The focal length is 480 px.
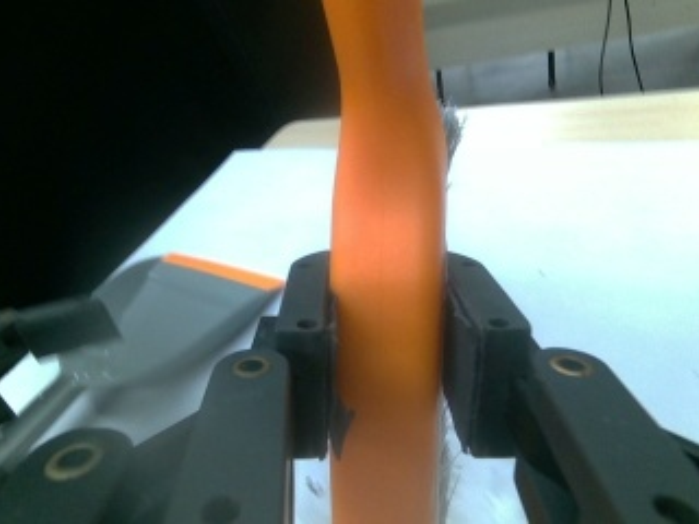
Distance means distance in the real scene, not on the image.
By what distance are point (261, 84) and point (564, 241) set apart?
986 mm

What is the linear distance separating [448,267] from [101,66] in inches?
39.95

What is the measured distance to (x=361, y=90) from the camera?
0.292ft

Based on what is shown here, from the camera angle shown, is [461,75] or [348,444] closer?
[348,444]

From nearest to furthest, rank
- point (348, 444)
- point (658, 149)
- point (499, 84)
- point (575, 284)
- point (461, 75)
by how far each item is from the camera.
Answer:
1. point (348, 444)
2. point (575, 284)
3. point (658, 149)
4. point (499, 84)
5. point (461, 75)

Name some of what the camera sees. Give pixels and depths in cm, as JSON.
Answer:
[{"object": "dustpan", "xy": [173, 304], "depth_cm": 42.3}, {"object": "orange handle", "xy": [385, 164], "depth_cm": 8.7}]

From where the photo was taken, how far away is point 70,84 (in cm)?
85.9

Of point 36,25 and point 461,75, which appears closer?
point 36,25

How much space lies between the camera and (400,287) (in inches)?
3.38

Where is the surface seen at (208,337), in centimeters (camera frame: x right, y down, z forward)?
(-10.3, 5.5, 34.5)

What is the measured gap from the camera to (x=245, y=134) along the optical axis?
1122 millimetres

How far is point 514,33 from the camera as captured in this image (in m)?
1.36

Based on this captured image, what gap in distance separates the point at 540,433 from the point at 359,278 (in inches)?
1.51

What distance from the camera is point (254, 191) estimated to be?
20.73 inches

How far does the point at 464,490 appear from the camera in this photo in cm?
22.2

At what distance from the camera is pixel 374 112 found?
0.09m

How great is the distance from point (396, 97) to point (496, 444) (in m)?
0.06

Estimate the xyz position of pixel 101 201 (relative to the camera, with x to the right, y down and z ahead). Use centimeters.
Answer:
(-47.5, -11.5, 89.7)
